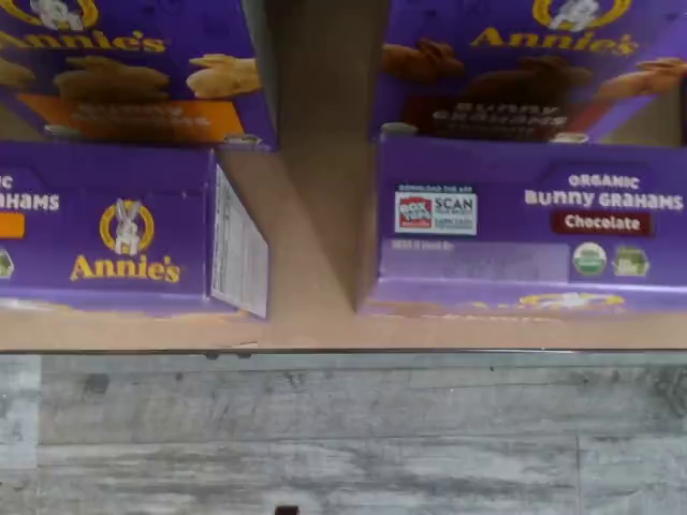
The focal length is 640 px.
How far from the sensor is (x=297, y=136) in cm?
40.2

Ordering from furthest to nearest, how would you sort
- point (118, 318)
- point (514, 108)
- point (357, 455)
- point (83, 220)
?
point (357, 455)
point (118, 318)
point (514, 108)
point (83, 220)

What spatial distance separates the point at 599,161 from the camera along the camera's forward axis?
201 millimetres

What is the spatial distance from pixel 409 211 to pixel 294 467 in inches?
11.77

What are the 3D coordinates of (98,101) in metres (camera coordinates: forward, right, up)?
(0.320, -0.125, 0.082)

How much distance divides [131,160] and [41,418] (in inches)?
12.48

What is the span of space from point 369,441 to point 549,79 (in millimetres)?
267

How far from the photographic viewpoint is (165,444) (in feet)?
1.459

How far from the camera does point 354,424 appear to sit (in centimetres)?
45.1

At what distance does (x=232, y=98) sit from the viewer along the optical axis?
316 mm

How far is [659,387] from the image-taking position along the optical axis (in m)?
0.462

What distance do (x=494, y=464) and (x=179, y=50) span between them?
0.336 metres

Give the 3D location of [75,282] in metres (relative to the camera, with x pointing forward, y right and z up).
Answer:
(0.191, -0.081, -0.004)

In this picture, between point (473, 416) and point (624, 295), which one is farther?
point (473, 416)

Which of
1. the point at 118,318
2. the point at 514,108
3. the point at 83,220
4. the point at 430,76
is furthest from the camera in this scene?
the point at 118,318

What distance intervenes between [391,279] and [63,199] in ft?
0.328

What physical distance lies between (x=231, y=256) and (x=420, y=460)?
27.2 cm

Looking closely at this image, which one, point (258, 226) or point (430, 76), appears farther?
point (258, 226)

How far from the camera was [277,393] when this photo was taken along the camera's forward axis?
1.482ft

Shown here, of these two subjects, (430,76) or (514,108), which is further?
(514,108)

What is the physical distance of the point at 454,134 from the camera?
15.08 inches

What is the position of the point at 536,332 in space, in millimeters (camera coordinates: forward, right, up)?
(394, 112, -38)

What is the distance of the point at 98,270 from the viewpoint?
19.1 centimetres
